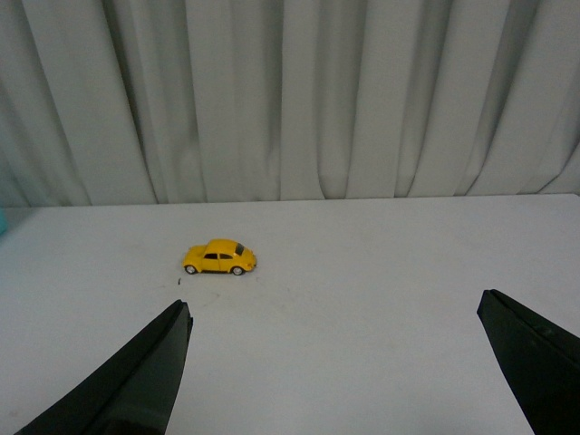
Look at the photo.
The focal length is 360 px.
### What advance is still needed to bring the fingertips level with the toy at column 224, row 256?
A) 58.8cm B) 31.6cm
B) 31.6cm

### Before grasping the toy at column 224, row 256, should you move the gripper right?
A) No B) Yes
A) No

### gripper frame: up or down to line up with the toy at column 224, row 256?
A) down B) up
A) down

